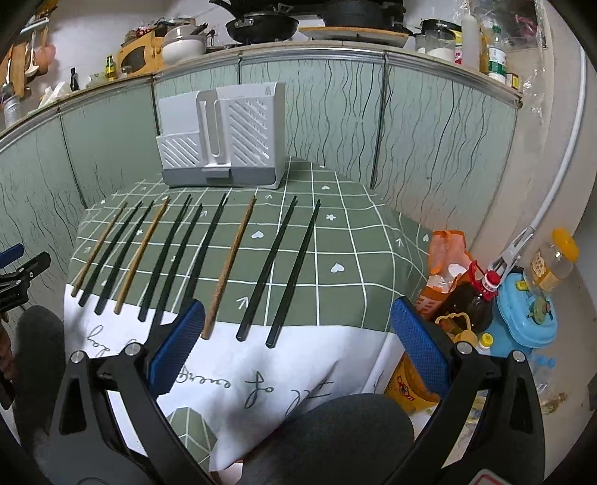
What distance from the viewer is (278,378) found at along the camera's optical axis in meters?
0.156

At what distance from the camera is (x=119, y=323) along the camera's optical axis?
178mm

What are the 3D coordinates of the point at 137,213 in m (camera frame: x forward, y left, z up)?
(0.338, 0.284, 0.045)

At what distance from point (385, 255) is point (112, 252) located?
384 millimetres

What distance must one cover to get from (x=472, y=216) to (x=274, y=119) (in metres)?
0.703

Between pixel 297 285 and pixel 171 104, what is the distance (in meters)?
0.391

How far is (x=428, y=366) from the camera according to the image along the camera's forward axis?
0.067 meters

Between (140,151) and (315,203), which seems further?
(140,151)

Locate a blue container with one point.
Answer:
[522,321]

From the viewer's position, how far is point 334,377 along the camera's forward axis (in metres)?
0.181

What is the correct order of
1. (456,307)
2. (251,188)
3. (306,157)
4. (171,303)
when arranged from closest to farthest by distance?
(171,303)
(251,188)
(456,307)
(306,157)

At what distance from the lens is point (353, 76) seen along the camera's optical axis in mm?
507

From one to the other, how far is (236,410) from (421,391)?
1.248 ft

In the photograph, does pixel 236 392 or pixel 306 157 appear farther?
pixel 306 157

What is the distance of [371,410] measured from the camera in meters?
0.144

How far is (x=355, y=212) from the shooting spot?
34.1 cm

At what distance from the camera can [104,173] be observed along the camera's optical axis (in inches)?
24.11

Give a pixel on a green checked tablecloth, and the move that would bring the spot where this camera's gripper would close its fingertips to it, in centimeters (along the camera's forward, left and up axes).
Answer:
(347, 269), offset (12.2, -5.6, 0.2)

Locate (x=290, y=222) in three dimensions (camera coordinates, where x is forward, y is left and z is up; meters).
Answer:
(0.317, 0.008, 0.023)
